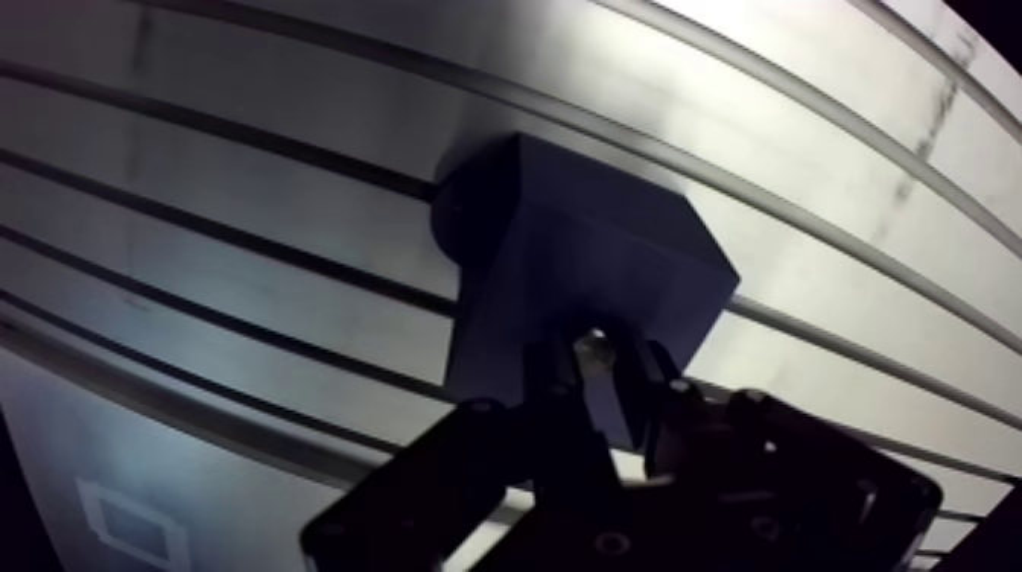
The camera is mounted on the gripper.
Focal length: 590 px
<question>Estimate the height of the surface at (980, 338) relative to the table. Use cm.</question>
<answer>0.0 cm</answer>
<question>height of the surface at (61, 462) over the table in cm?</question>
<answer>1.5 cm</answer>
